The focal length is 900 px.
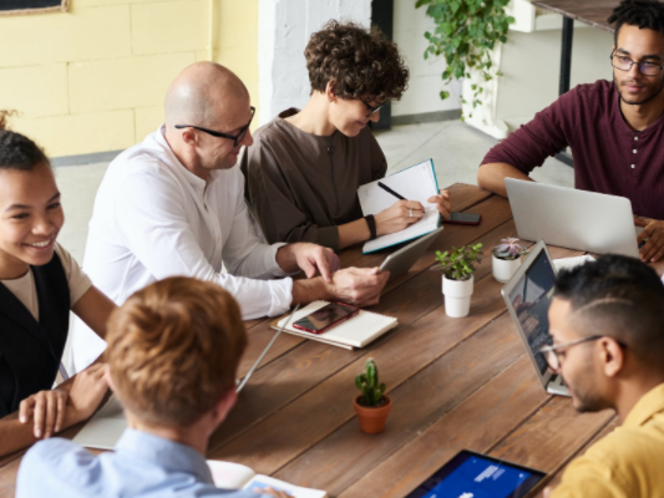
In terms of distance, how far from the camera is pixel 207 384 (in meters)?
1.16

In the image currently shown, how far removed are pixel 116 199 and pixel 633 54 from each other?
1.60 meters

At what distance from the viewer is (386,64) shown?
264 centimetres

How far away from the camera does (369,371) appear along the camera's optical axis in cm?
170

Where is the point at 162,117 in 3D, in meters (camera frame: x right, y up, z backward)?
(-0.99, 0.77, -5.30)

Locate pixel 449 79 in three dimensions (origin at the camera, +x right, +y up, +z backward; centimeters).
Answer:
(76, 110, -580)

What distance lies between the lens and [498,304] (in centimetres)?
224

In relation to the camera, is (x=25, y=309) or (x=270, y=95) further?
(x=270, y=95)

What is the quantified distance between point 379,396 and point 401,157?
389 centimetres

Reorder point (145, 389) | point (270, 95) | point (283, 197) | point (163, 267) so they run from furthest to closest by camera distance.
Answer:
point (270, 95) > point (283, 197) > point (163, 267) > point (145, 389)

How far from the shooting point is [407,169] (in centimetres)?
277

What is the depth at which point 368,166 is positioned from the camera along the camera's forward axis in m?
2.94

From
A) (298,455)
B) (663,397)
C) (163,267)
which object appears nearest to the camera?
(663,397)

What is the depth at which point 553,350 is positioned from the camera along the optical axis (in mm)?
1499

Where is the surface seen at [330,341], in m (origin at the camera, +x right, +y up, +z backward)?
(0.00, -0.21, -2.05)

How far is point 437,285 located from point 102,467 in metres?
1.33

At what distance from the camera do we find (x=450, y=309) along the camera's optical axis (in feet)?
7.14

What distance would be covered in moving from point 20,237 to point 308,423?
27.2 inches

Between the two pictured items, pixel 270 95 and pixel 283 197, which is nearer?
pixel 283 197

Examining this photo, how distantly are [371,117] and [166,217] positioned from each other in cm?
83

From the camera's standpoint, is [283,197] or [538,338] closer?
[538,338]

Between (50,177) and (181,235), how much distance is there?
42cm

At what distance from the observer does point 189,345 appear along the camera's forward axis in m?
1.14
